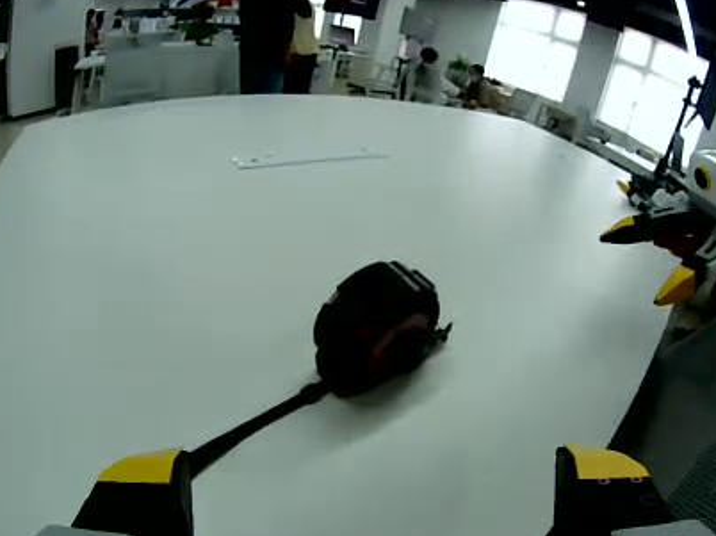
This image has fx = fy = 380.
Q1. How far back from the lens is the point at column 553, row 38? Round it. Don't use digits.
A1. Four hundred sixty-eight centimetres.

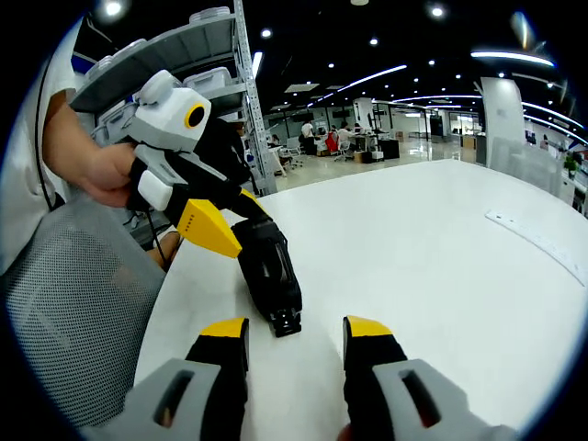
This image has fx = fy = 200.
Q2. How far back from the lens is the point at column 222, row 178? Round it. Don't use digits.
A2. Twenty-one centimetres.

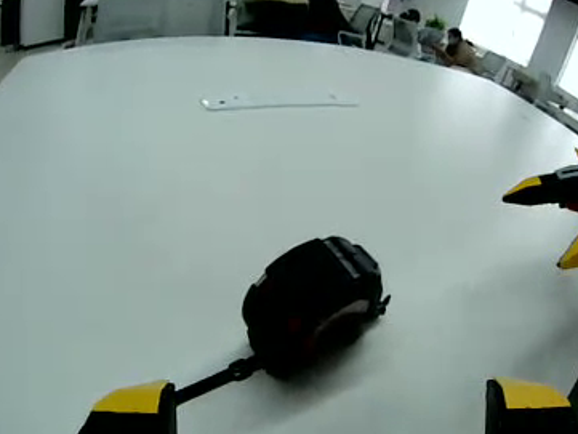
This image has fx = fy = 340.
Q3. How far back from the lens is the point at column 407, row 180? Round it. Don't use digits.
A3. Forty-three centimetres.

